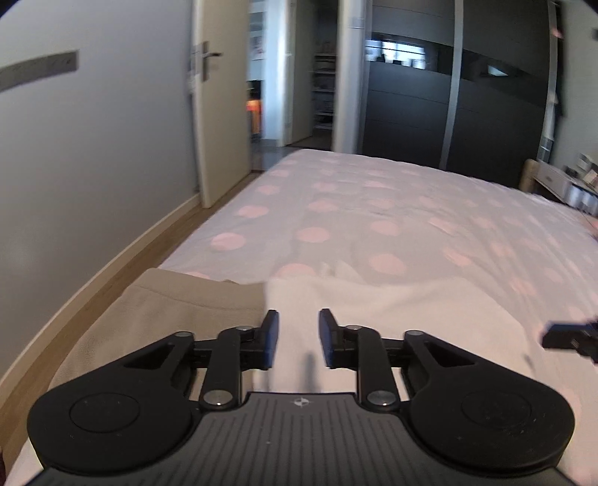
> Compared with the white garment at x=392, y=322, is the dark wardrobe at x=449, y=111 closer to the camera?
no
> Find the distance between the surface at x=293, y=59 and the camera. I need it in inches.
Roughly 113.7 in from the viewpoint.
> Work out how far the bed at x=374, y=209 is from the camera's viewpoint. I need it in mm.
The camera is 737 mm from the bed at x=374, y=209.
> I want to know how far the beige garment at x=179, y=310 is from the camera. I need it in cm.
30.5 cm from the camera.
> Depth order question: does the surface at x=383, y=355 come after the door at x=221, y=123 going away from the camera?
no
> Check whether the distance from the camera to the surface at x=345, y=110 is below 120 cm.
no
